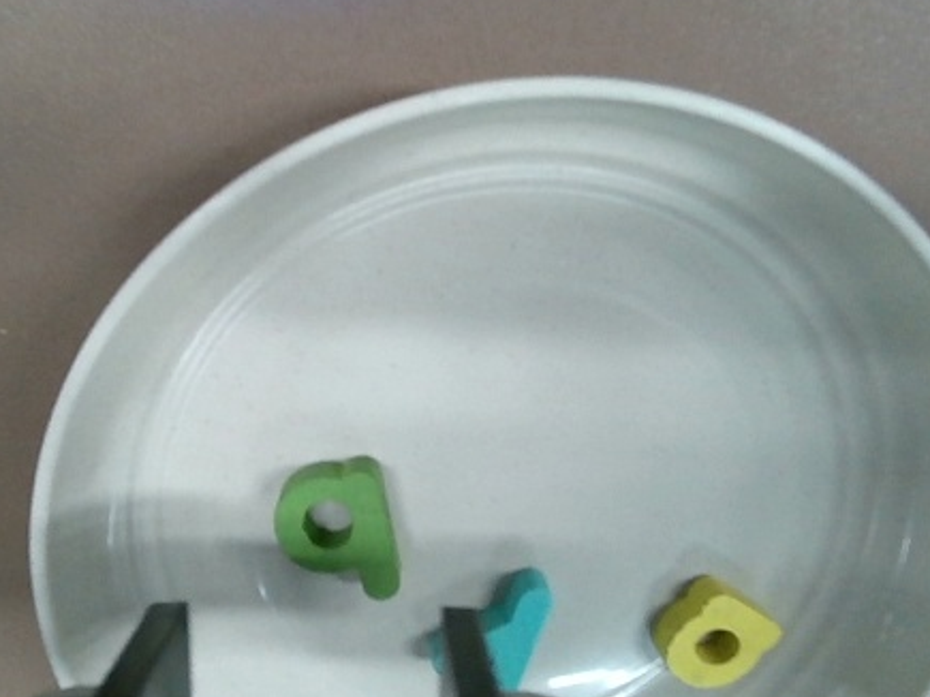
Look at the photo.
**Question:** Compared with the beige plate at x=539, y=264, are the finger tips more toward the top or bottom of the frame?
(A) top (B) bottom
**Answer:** B

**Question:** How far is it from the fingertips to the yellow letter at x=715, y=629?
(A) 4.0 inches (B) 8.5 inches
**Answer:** A

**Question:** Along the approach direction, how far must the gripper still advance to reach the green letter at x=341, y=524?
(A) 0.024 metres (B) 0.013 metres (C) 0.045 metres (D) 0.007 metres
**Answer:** A

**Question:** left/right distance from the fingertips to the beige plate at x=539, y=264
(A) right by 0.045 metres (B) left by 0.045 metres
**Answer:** A

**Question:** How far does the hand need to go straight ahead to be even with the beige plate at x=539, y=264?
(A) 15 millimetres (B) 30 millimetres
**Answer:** A

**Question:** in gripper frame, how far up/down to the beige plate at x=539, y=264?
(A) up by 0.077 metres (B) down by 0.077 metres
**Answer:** A

